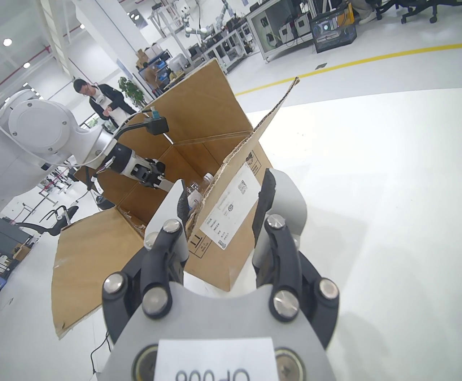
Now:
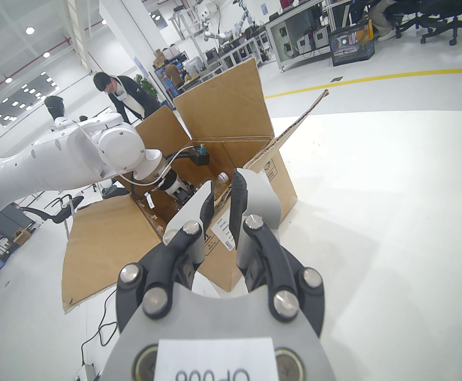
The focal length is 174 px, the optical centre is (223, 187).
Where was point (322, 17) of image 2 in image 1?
[302, 4]
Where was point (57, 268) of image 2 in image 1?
hidden
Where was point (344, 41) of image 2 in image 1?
[325, 27]
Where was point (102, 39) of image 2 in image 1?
[82, 44]
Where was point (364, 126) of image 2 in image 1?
[344, 112]
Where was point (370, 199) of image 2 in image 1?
[352, 184]
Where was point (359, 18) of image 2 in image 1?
[339, 3]
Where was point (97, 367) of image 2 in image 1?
hidden
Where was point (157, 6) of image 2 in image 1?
[135, 5]
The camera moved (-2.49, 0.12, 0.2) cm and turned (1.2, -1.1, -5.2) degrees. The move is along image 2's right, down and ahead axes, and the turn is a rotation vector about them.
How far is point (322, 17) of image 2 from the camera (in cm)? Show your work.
In image 1: (302, 4)
Lens distortion: too large to triangulate
Depth ≈ 285.0 cm
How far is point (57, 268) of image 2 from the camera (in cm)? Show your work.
In image 1: hidden, so can't triangulate
Depth ≈ 219.9 cm
